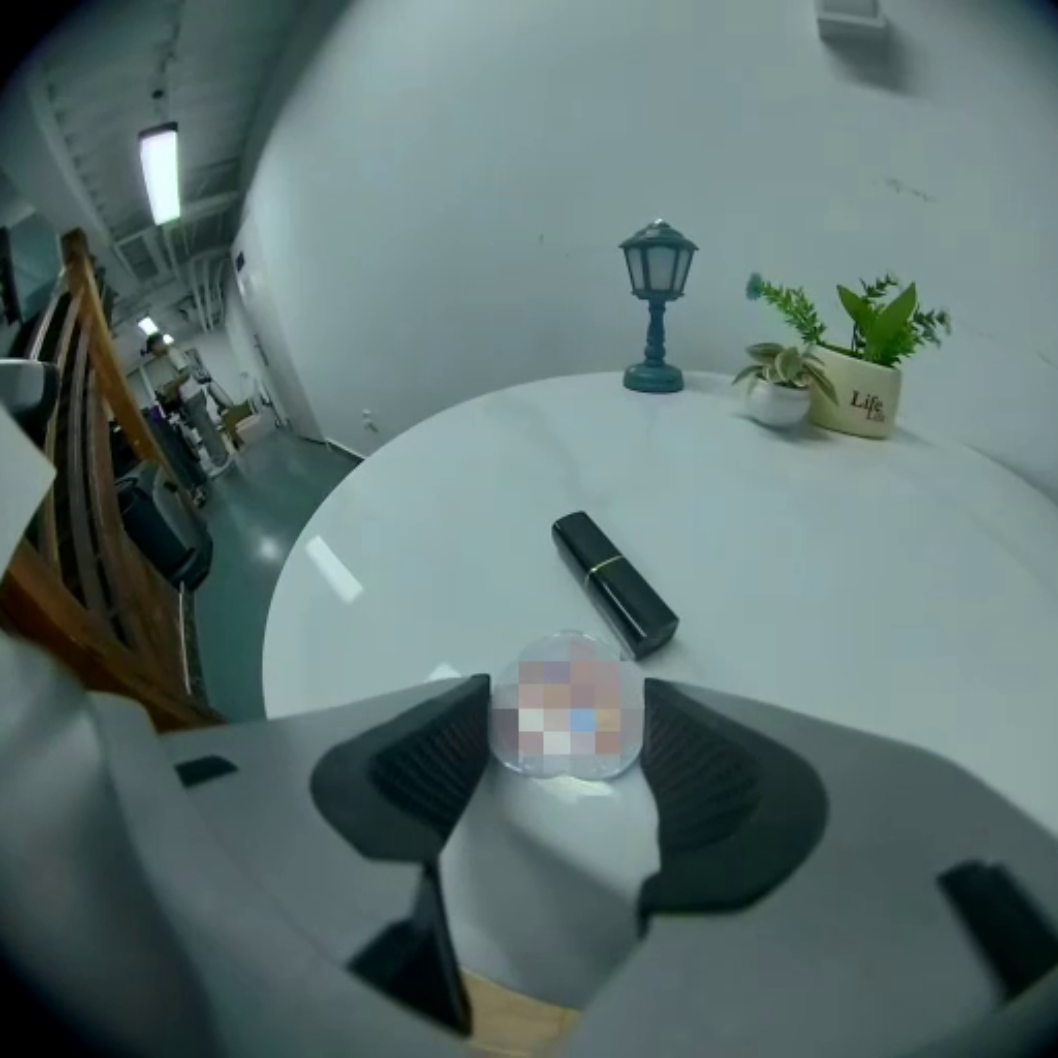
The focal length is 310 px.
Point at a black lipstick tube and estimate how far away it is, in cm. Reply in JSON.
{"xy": [627, 600], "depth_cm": 12.0}
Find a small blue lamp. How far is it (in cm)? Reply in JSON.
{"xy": [658, 255], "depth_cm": 25.1}
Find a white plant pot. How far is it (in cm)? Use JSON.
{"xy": [773, 406], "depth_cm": 24.8}
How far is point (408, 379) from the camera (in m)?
1.015
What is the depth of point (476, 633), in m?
0.133
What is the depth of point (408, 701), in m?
0.084
